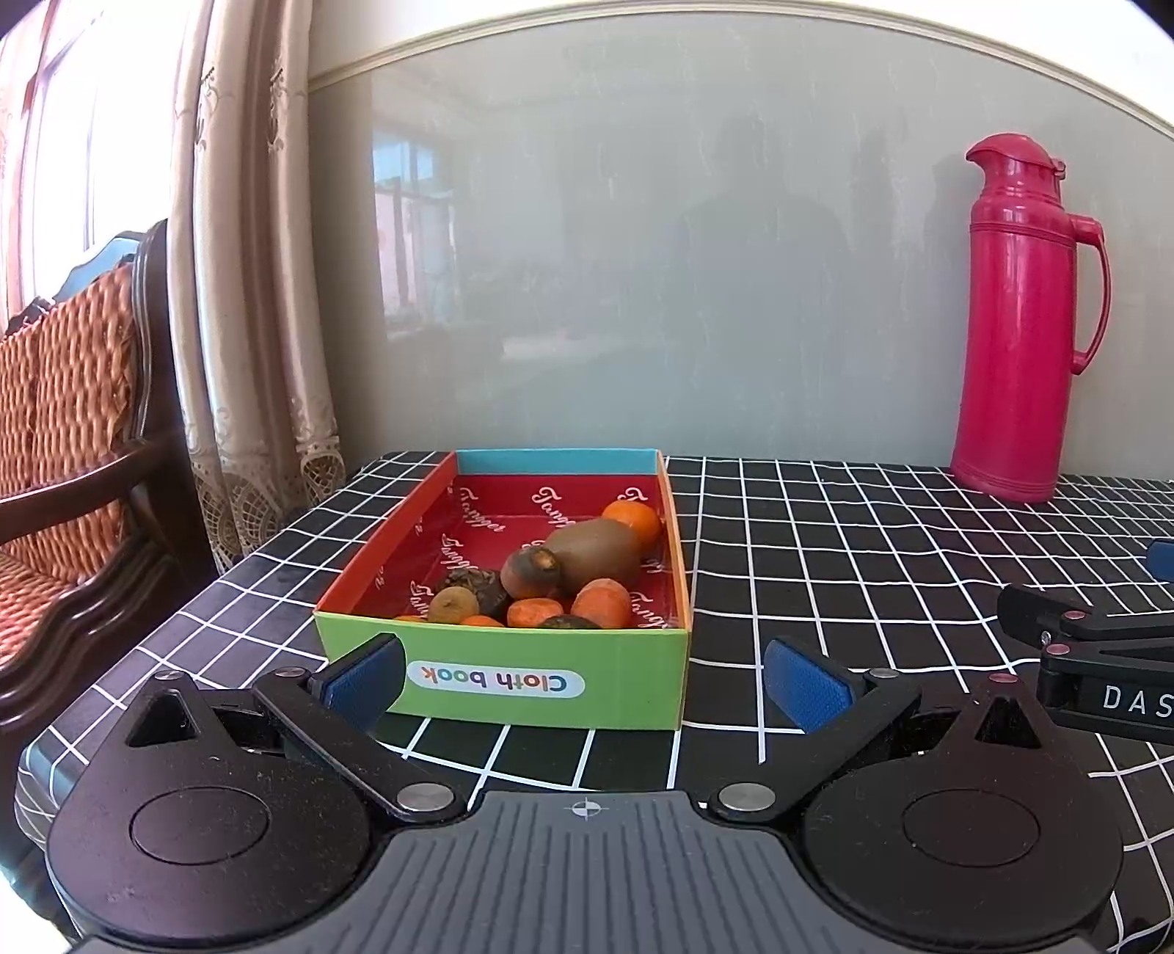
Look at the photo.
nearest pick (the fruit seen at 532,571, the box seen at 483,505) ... the fruit
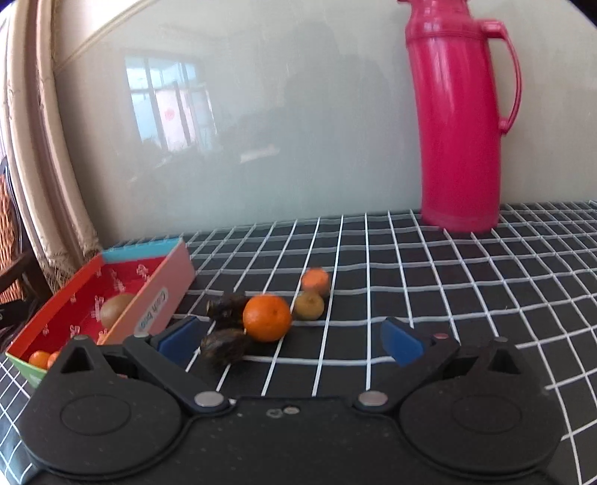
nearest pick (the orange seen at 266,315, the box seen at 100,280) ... the orange
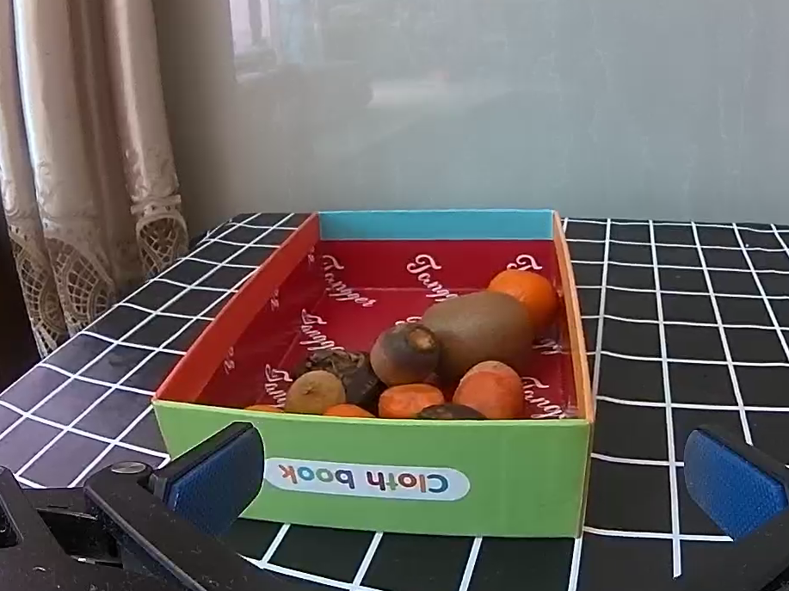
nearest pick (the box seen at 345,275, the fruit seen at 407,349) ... the fruit
